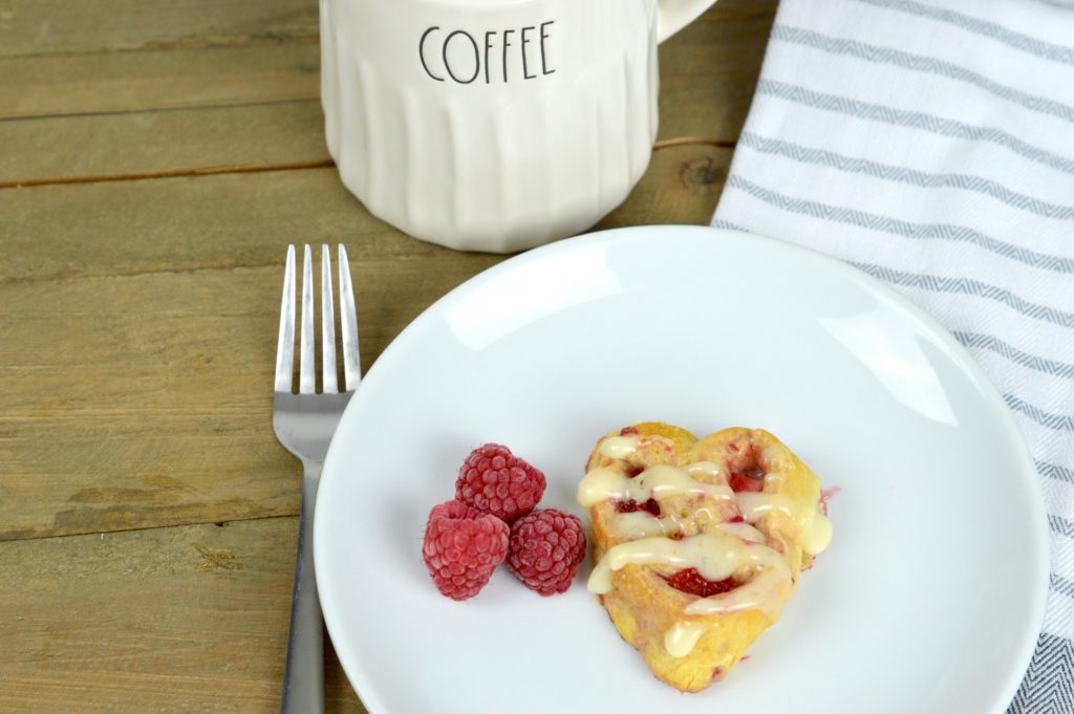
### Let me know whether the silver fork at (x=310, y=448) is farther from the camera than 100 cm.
Nope.

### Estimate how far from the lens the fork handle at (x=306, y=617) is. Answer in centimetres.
Roughly 49.9 cm.

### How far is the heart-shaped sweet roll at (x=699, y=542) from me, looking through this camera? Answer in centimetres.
Roughly 48.5 cm.

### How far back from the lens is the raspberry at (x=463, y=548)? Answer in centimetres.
Roughly 48.0 cm.

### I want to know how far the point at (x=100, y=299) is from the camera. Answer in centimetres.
Roughly 59.9 cm.

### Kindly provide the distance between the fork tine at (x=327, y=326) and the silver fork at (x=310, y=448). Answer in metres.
Roughly 0.043 m.

